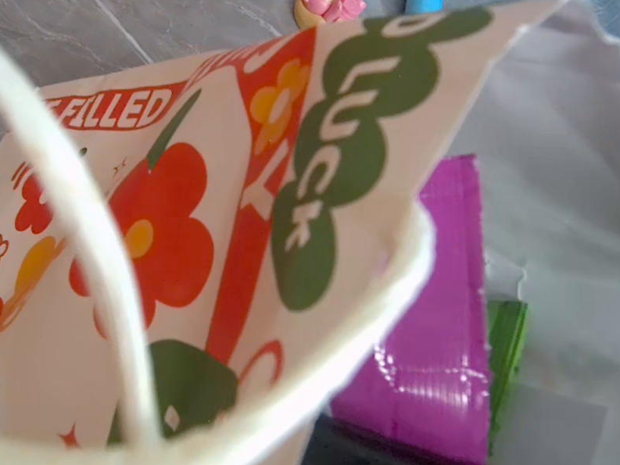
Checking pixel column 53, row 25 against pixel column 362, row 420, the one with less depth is pixel column 362, row 420.
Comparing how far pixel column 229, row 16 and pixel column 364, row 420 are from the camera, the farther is pixel column 229, row 16.
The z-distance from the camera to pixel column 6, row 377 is 13.7 cm.
